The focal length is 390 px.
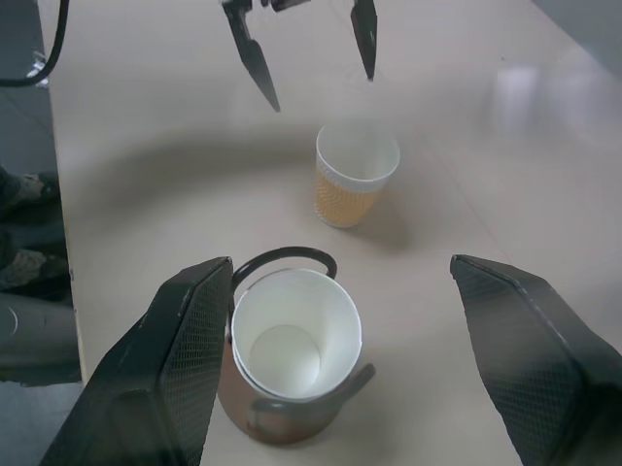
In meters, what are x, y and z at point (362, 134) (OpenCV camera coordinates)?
(0.049, -0.087, 0.337)

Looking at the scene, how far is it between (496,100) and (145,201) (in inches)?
17.80

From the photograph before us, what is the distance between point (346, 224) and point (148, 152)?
0.22 metres

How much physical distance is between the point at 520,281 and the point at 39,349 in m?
0.49

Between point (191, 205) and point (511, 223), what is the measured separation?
0.33 meters

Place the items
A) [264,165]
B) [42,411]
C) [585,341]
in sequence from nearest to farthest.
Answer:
[585,341] → [264,165] → [42,411]

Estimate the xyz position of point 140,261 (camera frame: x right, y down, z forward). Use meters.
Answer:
(-0.145, 0.025, 0.334)

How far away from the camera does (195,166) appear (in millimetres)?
392

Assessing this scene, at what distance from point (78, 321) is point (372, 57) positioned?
1.016 feet

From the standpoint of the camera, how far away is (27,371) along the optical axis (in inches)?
16.07

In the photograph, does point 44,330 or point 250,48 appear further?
point 44,330

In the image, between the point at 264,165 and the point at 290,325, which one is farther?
the point at 264,165

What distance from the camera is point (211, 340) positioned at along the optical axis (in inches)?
3.29

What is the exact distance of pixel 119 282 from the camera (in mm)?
322

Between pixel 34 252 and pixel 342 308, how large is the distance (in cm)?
107.5

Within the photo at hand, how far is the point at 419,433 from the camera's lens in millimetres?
288

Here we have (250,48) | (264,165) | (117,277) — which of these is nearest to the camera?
(250,48)

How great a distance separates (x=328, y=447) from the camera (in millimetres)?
276

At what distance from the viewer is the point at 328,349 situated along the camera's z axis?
0.935ft

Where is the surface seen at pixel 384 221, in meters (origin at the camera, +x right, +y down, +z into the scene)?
(0.077, -0.011, 0.382)

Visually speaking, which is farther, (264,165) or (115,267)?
(264,165)

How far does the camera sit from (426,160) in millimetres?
432

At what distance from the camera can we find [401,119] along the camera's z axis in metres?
0.46
